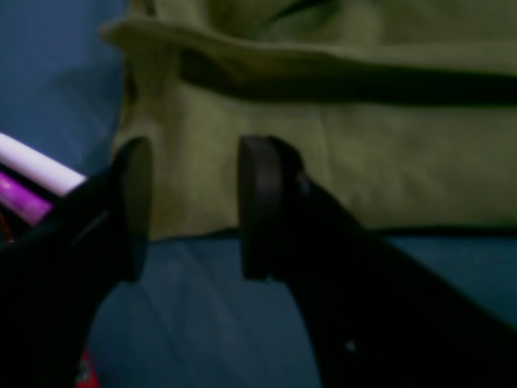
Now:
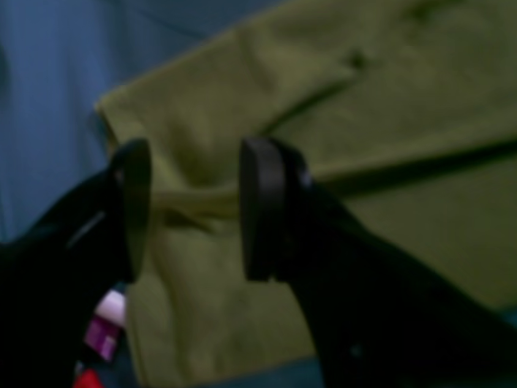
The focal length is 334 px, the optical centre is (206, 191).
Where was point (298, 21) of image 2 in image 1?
out of view
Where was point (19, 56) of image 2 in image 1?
out of view
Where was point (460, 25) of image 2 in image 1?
out of view
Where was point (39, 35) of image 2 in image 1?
out of view
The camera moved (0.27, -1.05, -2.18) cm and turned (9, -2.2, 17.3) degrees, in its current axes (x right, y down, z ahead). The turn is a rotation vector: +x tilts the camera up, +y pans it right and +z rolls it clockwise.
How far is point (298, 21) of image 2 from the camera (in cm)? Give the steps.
In image 1: out of view, so can't triangulate
Depth ≈ 20.4 cm
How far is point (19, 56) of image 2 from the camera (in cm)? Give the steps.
In image 1: out of view, so can't triangulate
Depth ≈ 27.7 cm
